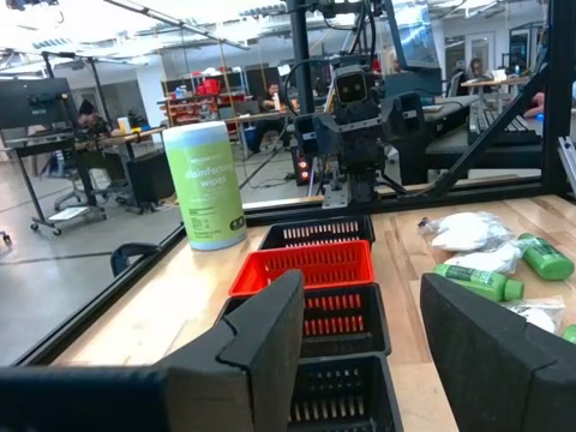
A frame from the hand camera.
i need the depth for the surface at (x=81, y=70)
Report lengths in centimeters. 490.1 cm
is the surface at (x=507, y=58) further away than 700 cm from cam nope
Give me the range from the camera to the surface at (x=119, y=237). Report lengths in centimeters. 356.9 cm
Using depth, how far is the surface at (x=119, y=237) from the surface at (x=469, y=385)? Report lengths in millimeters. 3809 mm
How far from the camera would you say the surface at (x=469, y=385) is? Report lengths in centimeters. 7.4 cm
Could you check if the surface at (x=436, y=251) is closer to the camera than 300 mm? nope
